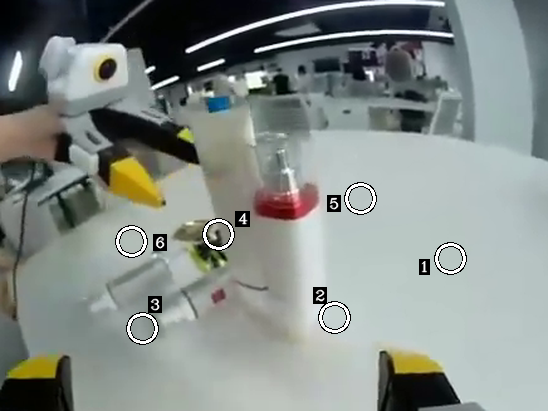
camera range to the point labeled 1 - 28 cm.
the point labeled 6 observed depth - 44 cm.
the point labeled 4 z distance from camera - 40 cm.
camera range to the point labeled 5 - 47 cm.
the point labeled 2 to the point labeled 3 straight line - 20 cm.
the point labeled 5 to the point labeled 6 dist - 43 cm.
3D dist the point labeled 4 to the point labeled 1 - 34 cm.
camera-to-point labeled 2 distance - 23 cm.
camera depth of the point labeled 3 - 24 cm.
